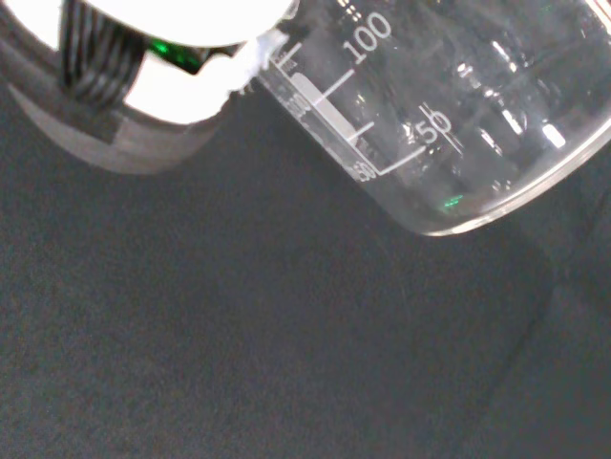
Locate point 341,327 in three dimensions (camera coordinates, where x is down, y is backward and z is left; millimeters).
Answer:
(47, -280, -16)

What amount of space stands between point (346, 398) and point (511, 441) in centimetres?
10.8

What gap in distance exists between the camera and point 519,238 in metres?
0.32

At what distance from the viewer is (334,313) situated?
0.911ft

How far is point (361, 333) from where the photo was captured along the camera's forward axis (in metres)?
0.28

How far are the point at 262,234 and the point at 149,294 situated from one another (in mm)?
55

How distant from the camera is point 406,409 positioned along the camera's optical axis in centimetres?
29.7

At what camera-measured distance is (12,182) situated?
22.3 cm

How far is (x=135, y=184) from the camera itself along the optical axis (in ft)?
0.78

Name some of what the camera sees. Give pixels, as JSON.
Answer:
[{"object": "held beaker", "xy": [448, 124]}]

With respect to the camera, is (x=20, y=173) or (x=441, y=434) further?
(x=441, y=434)

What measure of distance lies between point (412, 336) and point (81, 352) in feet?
0.51

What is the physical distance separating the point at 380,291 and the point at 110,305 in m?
0.12

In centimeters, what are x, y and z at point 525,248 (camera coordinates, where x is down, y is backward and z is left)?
(1.0, -32.0, -11.8)

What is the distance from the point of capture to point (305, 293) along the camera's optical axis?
0.889 feet

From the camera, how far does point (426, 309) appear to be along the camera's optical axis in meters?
0.30

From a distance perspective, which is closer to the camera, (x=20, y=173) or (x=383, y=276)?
(x=20, y=173)
